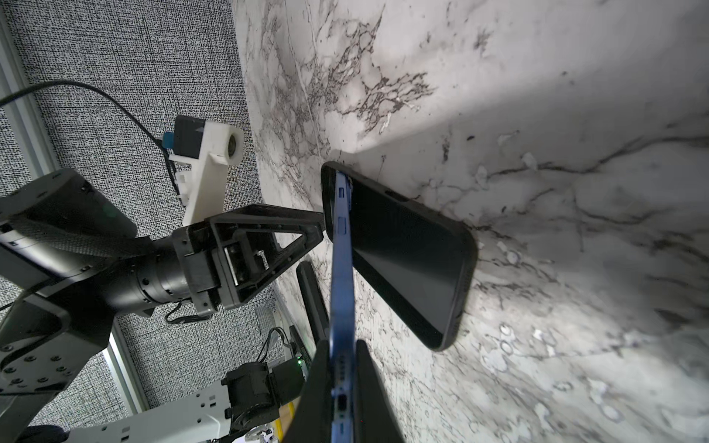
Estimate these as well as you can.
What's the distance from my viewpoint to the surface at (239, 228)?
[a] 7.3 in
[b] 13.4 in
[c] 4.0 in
a
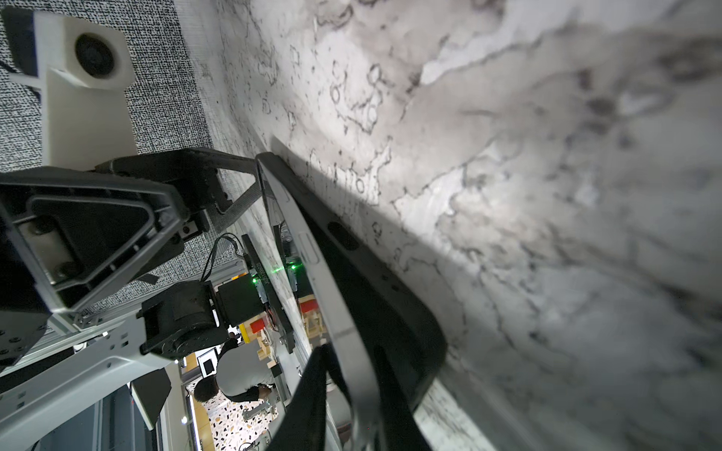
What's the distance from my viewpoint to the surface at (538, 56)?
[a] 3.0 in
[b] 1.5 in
b
